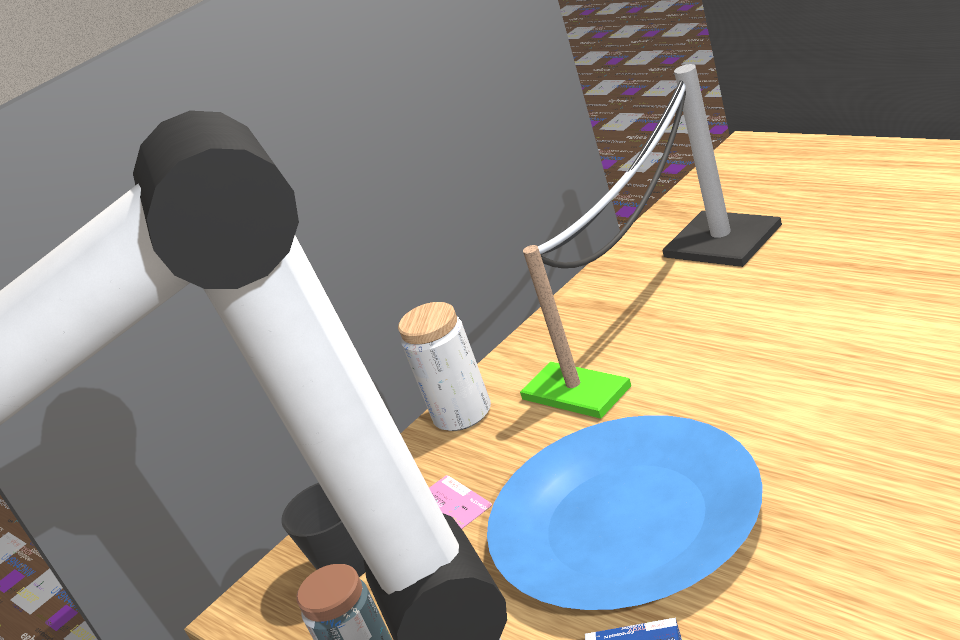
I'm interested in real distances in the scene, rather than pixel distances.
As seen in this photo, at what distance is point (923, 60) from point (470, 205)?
0.694 m

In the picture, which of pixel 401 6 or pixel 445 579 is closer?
pixel 445 579

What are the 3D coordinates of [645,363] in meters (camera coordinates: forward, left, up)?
(1.305, -0.192, -0.050)

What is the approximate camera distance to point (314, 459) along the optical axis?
724mm

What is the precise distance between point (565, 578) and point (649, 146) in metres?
0.543

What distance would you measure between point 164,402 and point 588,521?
62.4 cm

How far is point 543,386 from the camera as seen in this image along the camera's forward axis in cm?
130.1

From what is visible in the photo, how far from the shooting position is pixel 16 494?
4.339 ft

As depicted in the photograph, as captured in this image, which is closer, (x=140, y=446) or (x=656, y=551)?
(x=656, y=551)

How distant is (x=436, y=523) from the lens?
0.776 meters

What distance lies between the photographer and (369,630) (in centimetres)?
98.1

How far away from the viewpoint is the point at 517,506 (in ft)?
3.720

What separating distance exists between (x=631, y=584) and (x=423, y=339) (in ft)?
1.217

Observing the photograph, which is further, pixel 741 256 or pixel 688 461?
pixel 741 256

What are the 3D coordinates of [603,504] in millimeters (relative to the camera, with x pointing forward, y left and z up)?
(1116, -122, -183)

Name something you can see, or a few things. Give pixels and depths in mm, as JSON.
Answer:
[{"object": "plate", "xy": [624, 512], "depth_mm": 1097}, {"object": "card", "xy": [458, 501], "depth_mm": 1193}]

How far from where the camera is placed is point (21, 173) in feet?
4.166

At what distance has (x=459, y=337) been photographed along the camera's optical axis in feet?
4.114
